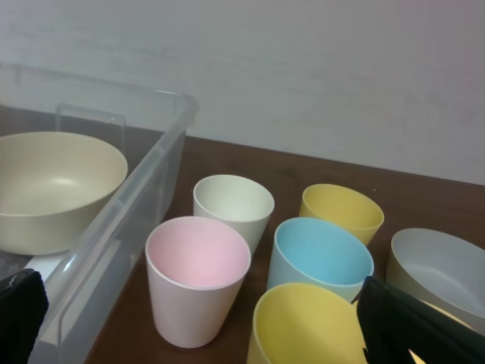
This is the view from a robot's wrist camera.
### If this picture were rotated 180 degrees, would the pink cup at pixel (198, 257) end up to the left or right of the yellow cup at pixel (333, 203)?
right

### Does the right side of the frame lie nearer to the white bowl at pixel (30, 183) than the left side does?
no

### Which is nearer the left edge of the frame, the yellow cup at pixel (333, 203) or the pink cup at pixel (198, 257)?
the pink cup

